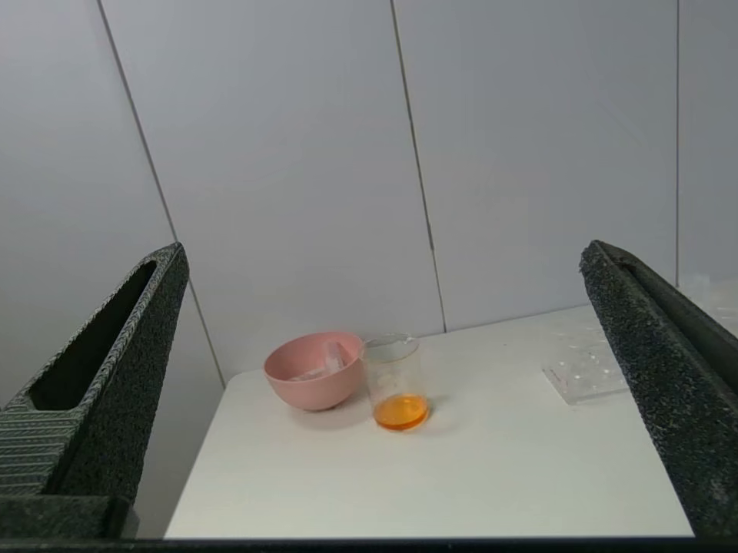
Question: how far away is the surface at 404,431 from the surface at 68,71
I need it in inches. Round it.
Answer: 27 inches

Question: i need the depth for the surface at 404,431
I need it in inches. Round it.
Answer: 25 inches

Question: The surface at 372,86 closer than 20 inches to the lens?
Answer: No

Question: Please tell me the depth of the surface at 435,87 as seen from the camera. I need it in inches. Round it.
Answer: 28 inches

Question: How far from the camera would you say the surface at 610,299 is, in inches? Round it.
Answer: 4 inches

